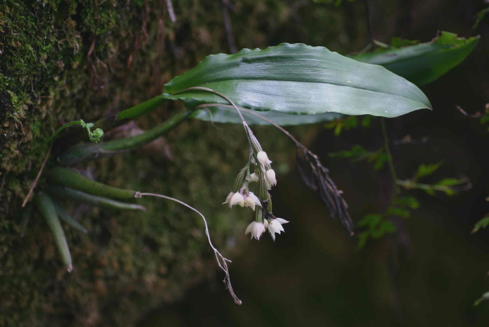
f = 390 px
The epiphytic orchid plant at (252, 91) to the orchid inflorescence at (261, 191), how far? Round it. 0.05 m
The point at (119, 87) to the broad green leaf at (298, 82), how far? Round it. 0.14 m
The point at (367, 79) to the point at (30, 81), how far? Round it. 0.18 m
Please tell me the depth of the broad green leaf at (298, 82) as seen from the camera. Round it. 0.20 m
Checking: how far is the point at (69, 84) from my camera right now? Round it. 0.24 m
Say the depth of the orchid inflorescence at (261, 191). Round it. 0.18 m
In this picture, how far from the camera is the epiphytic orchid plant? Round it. 0.20 m
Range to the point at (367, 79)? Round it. 0.20 m
